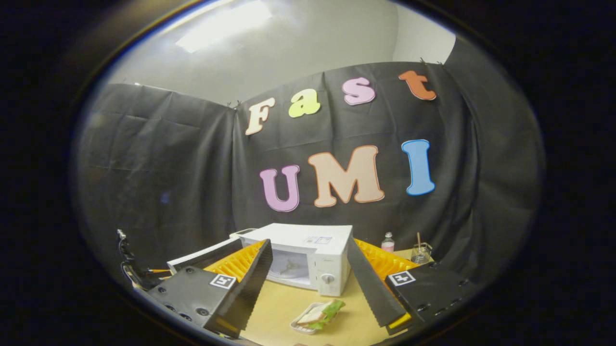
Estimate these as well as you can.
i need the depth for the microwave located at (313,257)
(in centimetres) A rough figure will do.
Maybe 40cm.
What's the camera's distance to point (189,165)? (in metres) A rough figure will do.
It's 0.79m away.
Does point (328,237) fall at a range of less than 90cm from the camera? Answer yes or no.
Yes.
